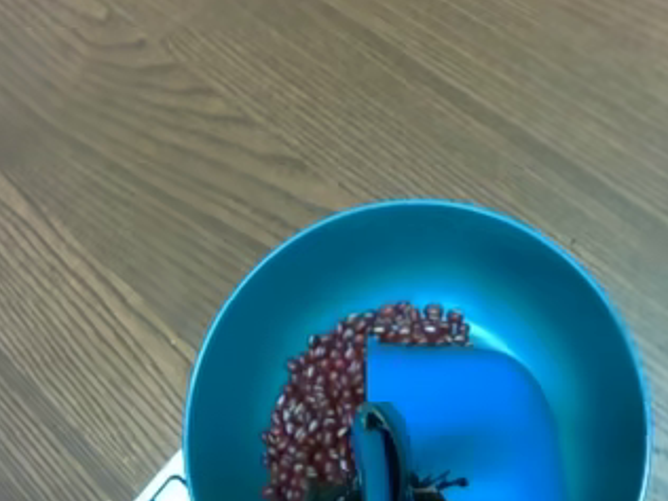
Prompt: Based on this photo, what's the distance between the dark red beans at (324, 413) and the spot at (318, 9)?
Response: It comes to 26.5 centimeters.

Prompt: Compare the depth of the spot at (294, 77) and the dark red beans at (324, 413). Which is farther?
Response: The spot at (294, 77) is the more distant one.

Prompt: Between the spot at (191, 5) and the spot at (493, 223), which is nearer the lens?
Response: The spot at (493, 223), by the look of it.

Prompt: how much deeper in the frame is the spot at (246, 163) than the spot at (176, 478)
Response: 7.7 centimeters.

Prompt: Give an estimate of the distance between the spot at (294, 77) and the spot at (493, 223).
Response: My estimate is 21.1 centimeters.

Prompt: What's the distance from my viewpoint to the spot at (318, 9)?
Response: About 44.0 centimeters from the camera.

Prompt: What is the Euclidean distance between the spot at (81, 203) and the spot at (246, 163)?
Response: Just about 10.3 centimeters.

Prompt: distance camera the spot at (81, 203)
Response: Estimated at 42.7 centimeters.

